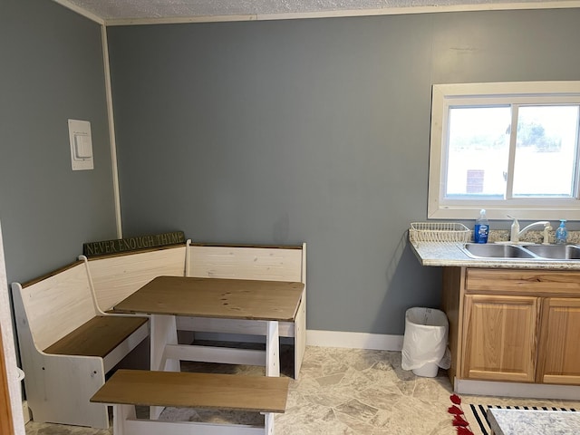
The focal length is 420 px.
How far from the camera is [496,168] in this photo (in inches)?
123

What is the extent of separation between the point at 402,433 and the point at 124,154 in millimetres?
2837

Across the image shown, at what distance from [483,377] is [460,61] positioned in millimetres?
2153

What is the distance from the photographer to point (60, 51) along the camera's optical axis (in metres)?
2.78

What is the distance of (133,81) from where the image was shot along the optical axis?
10.9ft

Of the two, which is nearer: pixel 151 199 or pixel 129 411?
pixel 129 411

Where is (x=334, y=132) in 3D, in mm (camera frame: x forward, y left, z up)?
(3180, -341, 643)

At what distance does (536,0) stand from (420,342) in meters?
2.45

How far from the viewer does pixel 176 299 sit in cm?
243

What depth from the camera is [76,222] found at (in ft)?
9.70

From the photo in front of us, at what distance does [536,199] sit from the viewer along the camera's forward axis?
309 cm

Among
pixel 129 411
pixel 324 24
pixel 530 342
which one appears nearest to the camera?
pixel 129 411

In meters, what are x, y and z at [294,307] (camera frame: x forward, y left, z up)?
(2.27, -0.02, -0.49)

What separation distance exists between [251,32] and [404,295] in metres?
2.33

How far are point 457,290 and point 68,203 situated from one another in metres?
2.66

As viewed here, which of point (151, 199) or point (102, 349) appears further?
point (151, 199)

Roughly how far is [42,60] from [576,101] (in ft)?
11.7

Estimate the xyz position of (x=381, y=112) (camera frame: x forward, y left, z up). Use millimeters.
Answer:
(3109, -683, 777)

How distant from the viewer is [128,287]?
124 inches

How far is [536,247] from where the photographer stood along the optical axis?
2969mm

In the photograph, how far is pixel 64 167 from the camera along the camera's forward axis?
2832mm

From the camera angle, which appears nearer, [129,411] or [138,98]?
[129,411]

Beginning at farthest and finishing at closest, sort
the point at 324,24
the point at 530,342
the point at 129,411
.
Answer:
1. the point at 324,24
2. the point at 530,342
3. the point at 129,411
